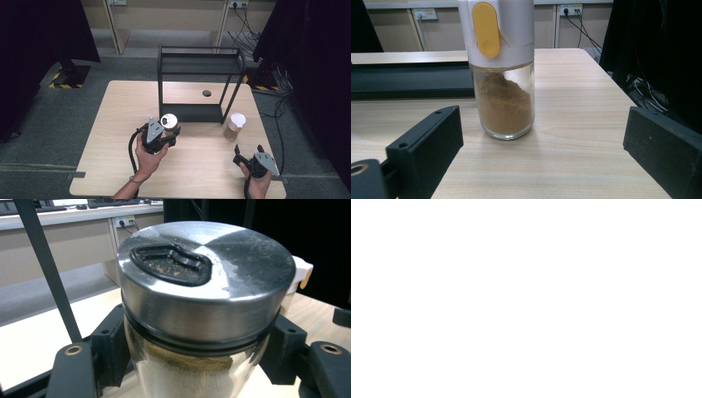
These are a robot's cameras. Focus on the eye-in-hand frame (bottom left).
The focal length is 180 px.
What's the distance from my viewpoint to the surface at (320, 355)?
2.4 in
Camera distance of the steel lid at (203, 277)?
2.1 in
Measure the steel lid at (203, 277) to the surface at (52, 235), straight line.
58.3 in
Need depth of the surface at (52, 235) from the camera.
47.4 in
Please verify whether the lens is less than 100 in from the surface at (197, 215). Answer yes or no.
Yes
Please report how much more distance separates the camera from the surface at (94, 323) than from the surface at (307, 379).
10.9 in
